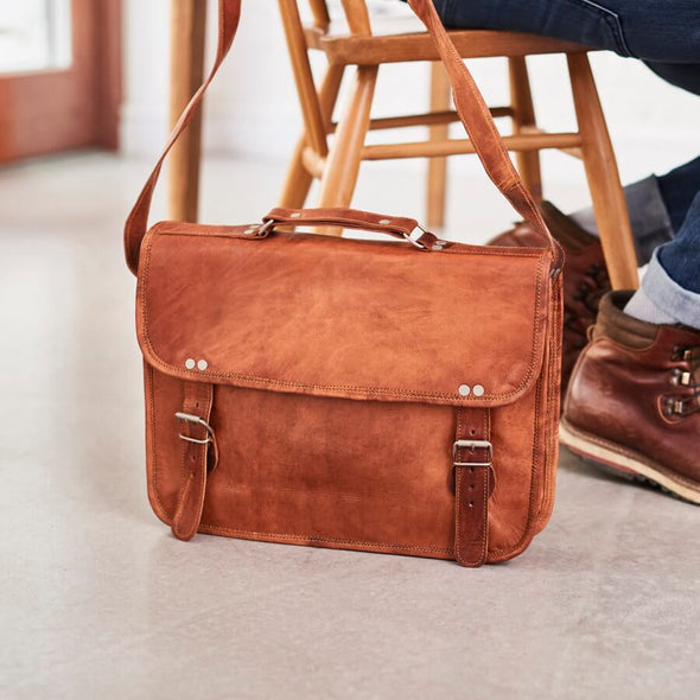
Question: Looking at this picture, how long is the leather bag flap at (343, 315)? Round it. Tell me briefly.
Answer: 0.4 m, roughly.

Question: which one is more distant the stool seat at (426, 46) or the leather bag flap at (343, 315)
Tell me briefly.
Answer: The stool seat.

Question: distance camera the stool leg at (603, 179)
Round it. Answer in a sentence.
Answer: It's about 2.3 m away.

